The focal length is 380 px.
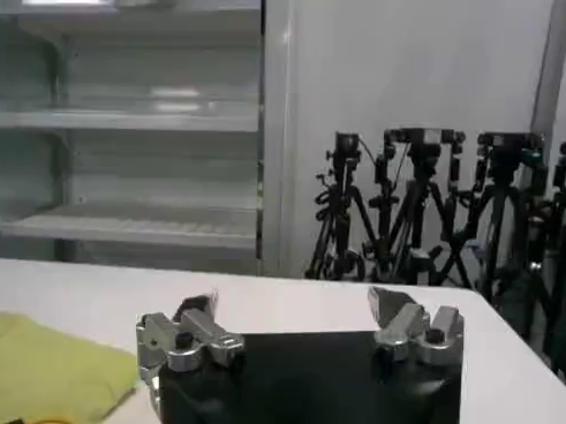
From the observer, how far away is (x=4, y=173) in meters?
1.35

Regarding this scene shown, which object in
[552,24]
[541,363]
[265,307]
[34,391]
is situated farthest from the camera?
[552,24]

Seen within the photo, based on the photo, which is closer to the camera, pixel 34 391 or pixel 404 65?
pixel 34 391

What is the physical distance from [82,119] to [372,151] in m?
1.12

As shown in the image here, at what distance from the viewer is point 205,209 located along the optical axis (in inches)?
60.51

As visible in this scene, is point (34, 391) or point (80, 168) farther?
point (80, 168)

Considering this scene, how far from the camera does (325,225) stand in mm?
1275

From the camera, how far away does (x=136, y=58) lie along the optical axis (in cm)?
154.3

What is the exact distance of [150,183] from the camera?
63.23 inches

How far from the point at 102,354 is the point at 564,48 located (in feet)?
6.30

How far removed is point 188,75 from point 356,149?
0.80 metres

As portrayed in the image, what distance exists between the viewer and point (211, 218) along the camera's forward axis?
1403mm

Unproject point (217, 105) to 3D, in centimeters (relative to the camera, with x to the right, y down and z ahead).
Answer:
(-26.4, -42.9, 155.1)

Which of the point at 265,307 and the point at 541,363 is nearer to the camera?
the point at 541,363

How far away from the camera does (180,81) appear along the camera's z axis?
1.55 metres

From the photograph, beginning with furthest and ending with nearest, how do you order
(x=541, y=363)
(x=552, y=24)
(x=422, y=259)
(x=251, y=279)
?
(x=552, y=24)
(x=422, y=259)
(x=251, y=279)
(x=541, y=363)

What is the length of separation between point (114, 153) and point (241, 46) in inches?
26.74

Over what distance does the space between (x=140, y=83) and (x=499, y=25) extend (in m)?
1.48

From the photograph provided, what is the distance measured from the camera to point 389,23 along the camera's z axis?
156.8cm

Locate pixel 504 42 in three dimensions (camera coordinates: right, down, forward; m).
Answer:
(0.910, -0.697, 1.554)

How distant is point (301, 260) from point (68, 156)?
1100 millimetres

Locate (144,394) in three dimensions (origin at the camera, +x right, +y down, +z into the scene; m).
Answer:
(-0.148, 0.195, 0.405)

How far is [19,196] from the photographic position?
1419mm
